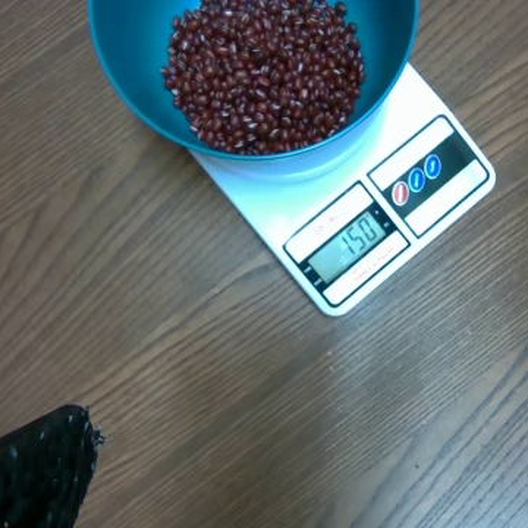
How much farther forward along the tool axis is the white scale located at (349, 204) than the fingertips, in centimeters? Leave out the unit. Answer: 22.9
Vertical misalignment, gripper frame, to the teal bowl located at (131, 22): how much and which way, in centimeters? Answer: up: 7.8
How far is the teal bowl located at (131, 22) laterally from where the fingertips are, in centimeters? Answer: left: 10.8
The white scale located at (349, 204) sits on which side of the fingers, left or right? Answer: right
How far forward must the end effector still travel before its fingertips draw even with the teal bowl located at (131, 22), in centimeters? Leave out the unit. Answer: 22.2
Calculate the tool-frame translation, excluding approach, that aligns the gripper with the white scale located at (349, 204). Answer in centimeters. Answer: right: 1.5 / down: 3.0
